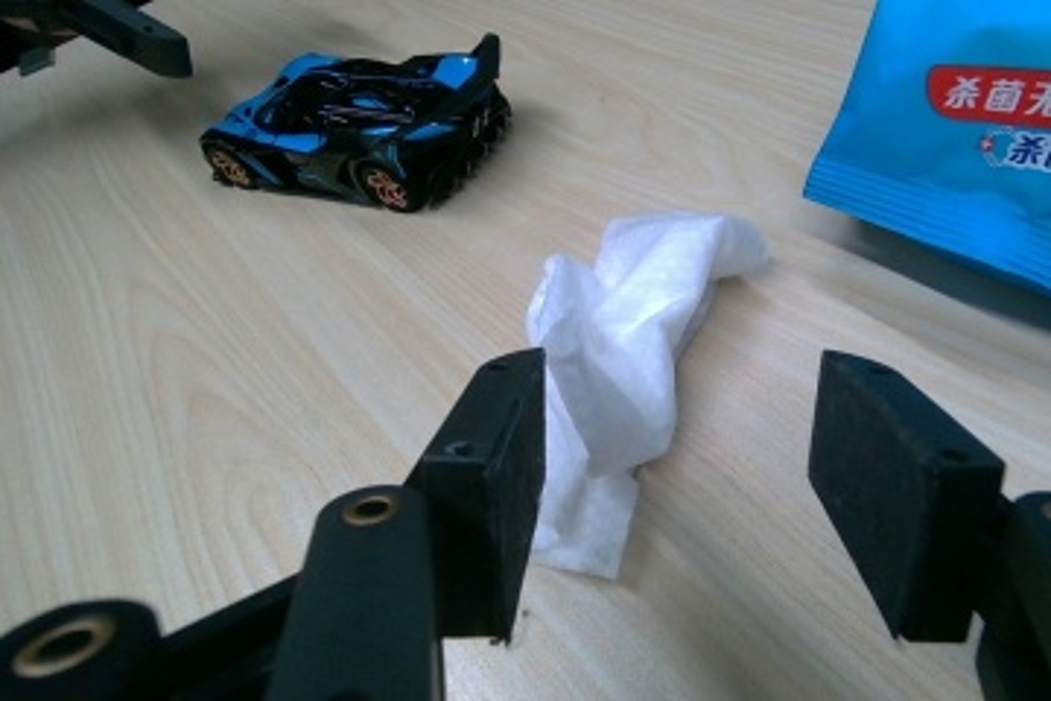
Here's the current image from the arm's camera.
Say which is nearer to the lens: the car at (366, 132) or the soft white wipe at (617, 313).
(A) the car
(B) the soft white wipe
(B)
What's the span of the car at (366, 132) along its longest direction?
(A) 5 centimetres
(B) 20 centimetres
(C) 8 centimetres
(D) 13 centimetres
(D)
